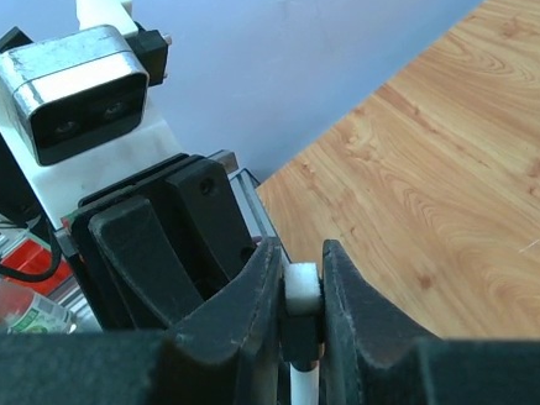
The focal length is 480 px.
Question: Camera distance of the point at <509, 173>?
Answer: Close to 49.3cm.

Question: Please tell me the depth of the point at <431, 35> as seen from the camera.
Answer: About 78.5cm from the camera.

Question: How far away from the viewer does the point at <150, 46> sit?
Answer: 17.7cm or so.

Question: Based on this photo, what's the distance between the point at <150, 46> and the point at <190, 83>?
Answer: I get 57.2cm.

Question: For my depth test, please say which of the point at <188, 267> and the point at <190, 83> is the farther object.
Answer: Looks like the point at <190, 83>.

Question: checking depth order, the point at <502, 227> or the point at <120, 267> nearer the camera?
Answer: The point at <120, 267>.

